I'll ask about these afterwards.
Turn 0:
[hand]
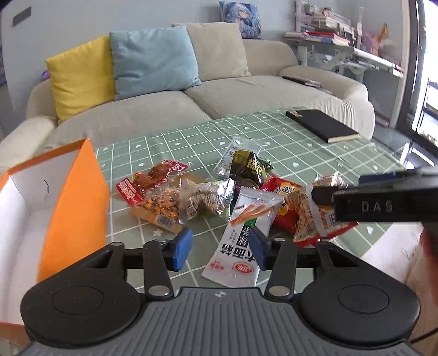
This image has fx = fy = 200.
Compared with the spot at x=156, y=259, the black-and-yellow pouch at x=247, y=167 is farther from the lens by 23.0 centimeters.
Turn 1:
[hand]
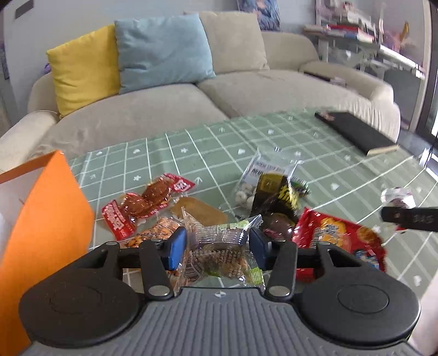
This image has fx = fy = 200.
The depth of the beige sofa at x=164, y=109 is 55.9 centimeters.
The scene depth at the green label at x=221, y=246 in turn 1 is 13.1 centimeters.
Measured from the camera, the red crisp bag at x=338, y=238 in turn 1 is 18.2 centimeters away.
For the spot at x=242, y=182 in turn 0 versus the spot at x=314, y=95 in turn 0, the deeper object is the spot at x=314, y=95 in turn 0.
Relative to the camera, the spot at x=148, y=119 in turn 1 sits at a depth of 51.4 centimeters.
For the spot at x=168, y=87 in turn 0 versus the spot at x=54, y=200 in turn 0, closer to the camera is the spot at x=54, y=200 in turn 0.
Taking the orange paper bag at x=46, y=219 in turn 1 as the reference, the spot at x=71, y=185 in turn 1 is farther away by 6.4 centimeters.
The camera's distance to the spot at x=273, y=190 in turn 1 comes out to 21.2 centimeters.
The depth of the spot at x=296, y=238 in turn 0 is 21.5 centimeters.
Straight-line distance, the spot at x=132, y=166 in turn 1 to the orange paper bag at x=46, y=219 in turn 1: 22.2 centimeters.
